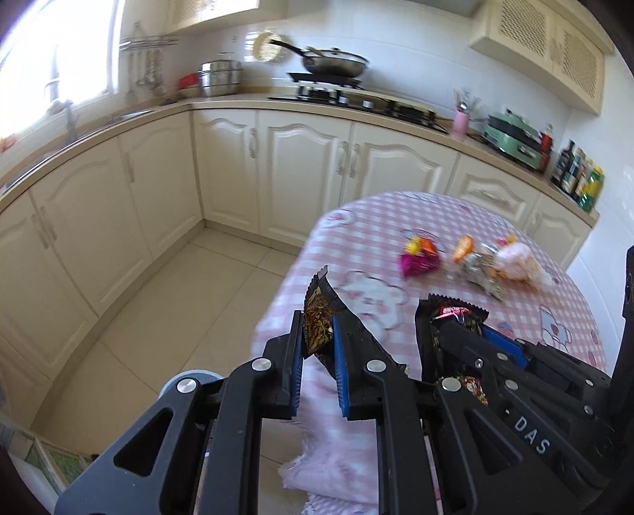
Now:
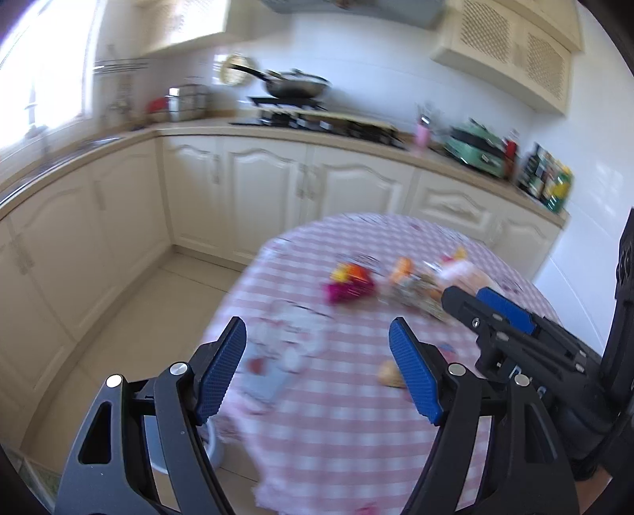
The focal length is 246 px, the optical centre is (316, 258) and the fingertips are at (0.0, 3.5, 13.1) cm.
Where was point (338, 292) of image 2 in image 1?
[411, 265]
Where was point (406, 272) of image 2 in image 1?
[468, 250]
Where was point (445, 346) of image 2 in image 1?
[504, 325]
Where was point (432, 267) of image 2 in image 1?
[488, 247]
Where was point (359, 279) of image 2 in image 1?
[430, 253]
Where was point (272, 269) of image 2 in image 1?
[338, 239]
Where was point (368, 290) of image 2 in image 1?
[437, 264]
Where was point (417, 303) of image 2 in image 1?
[481, 280]
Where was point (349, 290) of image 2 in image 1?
[421, 264]
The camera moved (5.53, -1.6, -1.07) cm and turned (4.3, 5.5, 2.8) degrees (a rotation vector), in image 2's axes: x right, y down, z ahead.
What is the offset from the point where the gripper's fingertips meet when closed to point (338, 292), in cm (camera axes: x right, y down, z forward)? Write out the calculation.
Match in image 1: (411, 265)
Lens distortion: too large to triangulate
Depth ≈ 27.1 cm
Right of the camera = (x - centre x) · depth / focal length = (338 - 316) · 27.1 / 246 = 2.4 cm
Down from the camera = (y - centre y) · depth / focal length = (292 - 258) · 27.1 / 246 = 3.7 cm
Offset = (right, down, depth) - fingertips = (2.4, 3.7, 27.1) - (0.0, 3.5, 13.1) = (2.4, 0.2, 14.0) cm
If I closed now, would that point be between the fingertips? no
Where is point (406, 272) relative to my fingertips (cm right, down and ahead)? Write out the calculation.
Match in image 1: (468, 250)
Lens distortion: too large to triangulate
Depth ≈ 30.1 cm
Right of the camera ≈ 11.5 cm
Down from the camera ≈ 1.9 cm
Offset = (right, down, depth) - fingertips = (11.5, 1.9, 30.1) - (0.0, 3.5, 13.1) = (11.5, -1.6, 17.0) cm
If I closed now, would that point be between the fingertips? no
